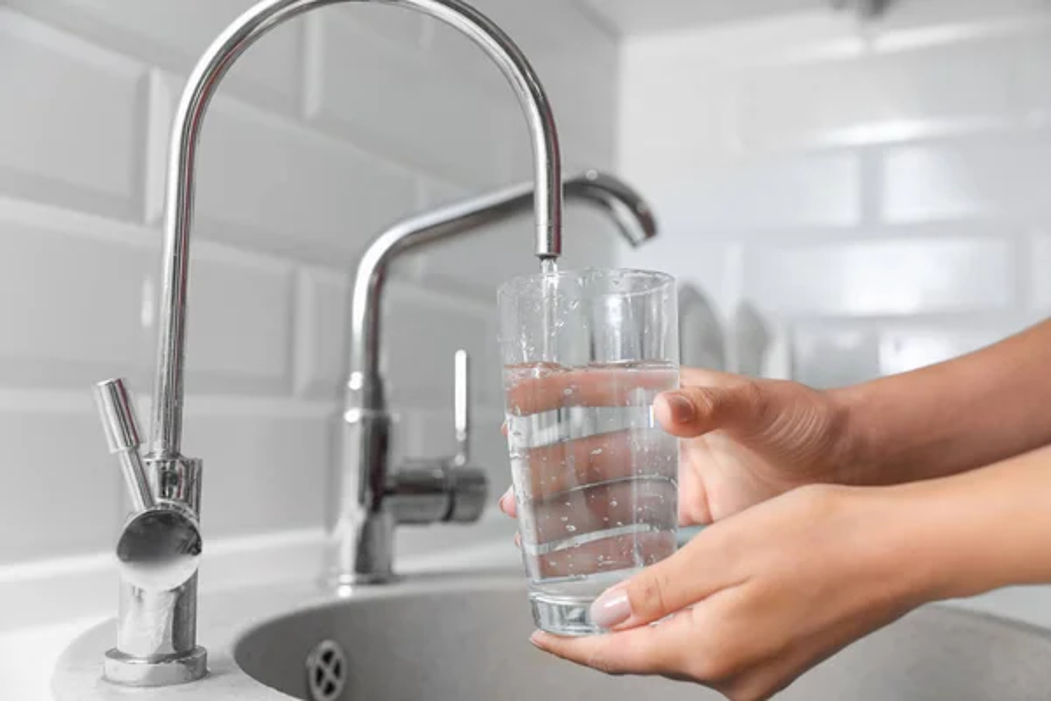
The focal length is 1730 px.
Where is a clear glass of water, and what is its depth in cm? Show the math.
Position in the image: (587, 431)
Edges: (584, 631), (591, 270)
Apparent span = sqrt((591 - 584)^2 + (631 - 270)^2) = 361 px
Actual span ≈ 14.8 cm
Depth = focal length * actual span / apparent span = 1730 * 14.8 / 361 = 70.9 cm
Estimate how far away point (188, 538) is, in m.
0.686
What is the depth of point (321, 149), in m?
1.017
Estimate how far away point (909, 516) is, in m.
0.651
